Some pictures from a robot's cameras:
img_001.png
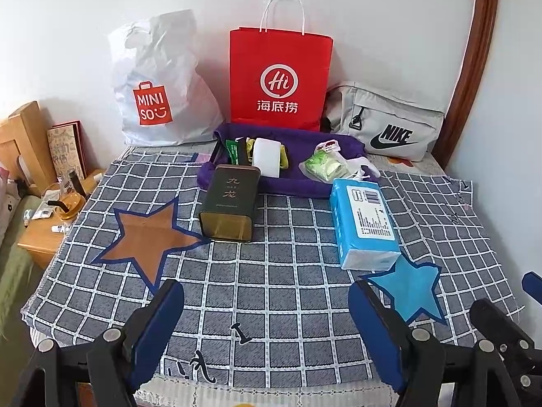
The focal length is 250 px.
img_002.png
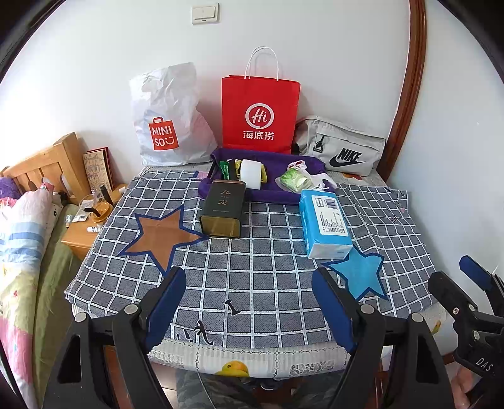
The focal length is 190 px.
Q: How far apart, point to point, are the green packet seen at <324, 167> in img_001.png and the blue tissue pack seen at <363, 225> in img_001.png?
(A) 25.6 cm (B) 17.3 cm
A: B
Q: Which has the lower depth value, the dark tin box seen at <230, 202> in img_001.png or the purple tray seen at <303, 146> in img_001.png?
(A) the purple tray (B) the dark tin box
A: B
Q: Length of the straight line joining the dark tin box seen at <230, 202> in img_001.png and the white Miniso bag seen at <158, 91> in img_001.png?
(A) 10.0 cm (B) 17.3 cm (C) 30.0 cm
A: C
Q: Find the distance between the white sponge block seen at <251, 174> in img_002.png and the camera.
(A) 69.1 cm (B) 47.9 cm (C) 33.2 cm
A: B
